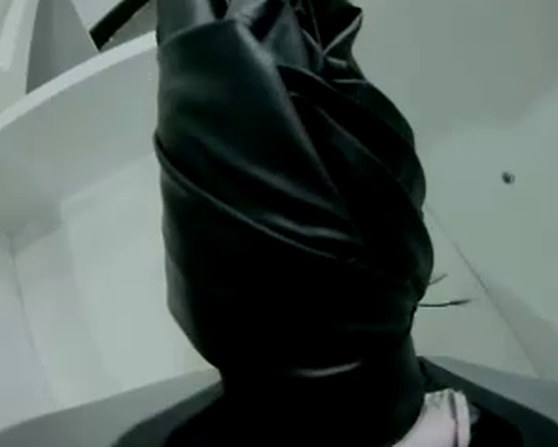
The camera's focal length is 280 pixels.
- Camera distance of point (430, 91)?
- About 13.9 centimeters
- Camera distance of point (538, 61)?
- About 7.7 centimeters
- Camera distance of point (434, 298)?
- About 16.3 centimeters
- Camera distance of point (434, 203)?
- About 17.6 centimeters
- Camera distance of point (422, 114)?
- About 15.2 centimeters
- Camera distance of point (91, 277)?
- About 17.6 centimeters
